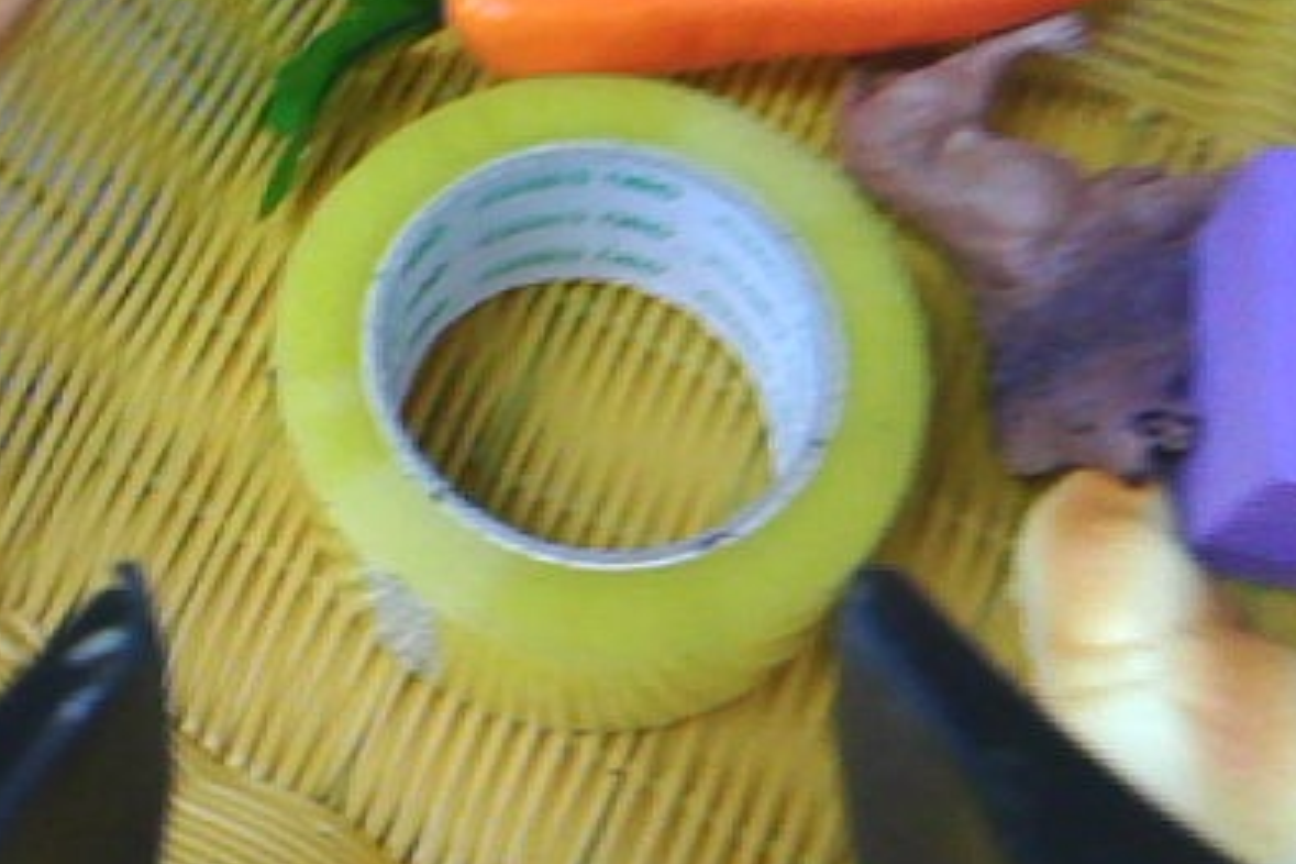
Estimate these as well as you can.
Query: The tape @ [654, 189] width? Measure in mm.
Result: 107mm
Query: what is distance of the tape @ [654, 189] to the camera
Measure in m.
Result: Roughly 0.302m from the viewpoint.
